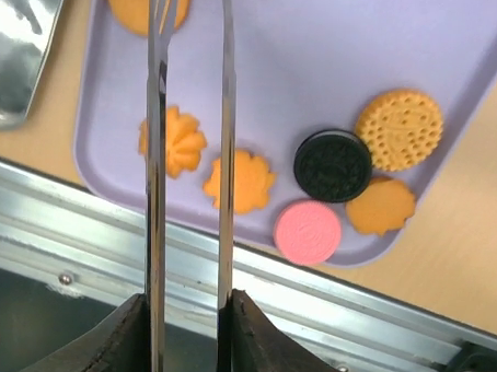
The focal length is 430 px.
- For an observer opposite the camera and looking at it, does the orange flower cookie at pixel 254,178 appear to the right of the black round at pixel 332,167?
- Yes
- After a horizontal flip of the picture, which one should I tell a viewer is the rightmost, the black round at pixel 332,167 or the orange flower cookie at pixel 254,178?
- The orange flower cookie
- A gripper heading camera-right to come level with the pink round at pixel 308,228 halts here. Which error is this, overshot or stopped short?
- Stopped short
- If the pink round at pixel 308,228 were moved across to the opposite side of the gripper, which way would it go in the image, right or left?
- Left
